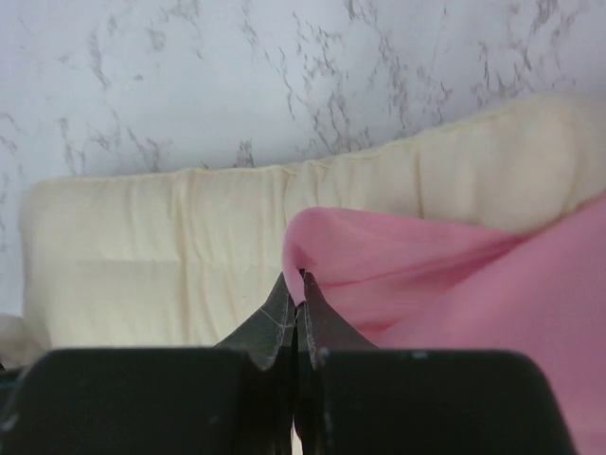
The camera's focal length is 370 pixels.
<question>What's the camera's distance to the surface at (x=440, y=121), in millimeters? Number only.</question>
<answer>297</answer>
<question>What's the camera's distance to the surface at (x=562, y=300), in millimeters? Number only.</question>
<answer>211</answer>
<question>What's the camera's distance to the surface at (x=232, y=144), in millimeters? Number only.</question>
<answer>355</answer>
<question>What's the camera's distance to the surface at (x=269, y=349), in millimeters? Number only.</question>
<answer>76</answer>
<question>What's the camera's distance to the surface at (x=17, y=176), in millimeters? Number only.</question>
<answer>445</answer>
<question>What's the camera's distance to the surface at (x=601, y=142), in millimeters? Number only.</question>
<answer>237</answer>
